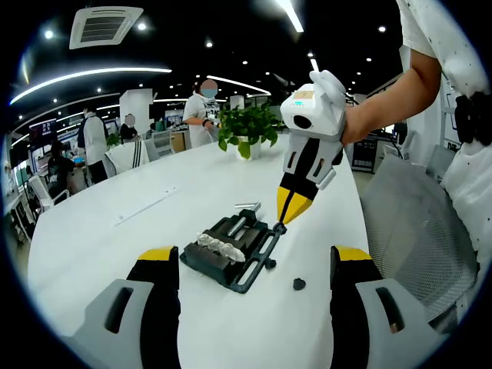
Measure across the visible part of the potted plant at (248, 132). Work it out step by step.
True size ≈ 28.5 cm
Opposite edges: (218, 136), (274, 129)
Size in pixels = sqrt((274 - 218)^2 + (136 - 129)^2) = 56 px
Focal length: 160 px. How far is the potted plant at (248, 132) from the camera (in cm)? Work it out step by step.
Distance from the camera = focal length * true size / size in pixels = 160 * 28.5 / 56 = 81.4 cm
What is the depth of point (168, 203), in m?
0.447
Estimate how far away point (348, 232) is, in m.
0.292
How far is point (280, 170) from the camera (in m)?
0.677
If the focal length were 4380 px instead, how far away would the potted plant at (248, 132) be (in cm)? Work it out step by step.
Distance from the camera = focal length * true size / size in pixels = 4380 * 28.5 / 56 = 2229.1 cm
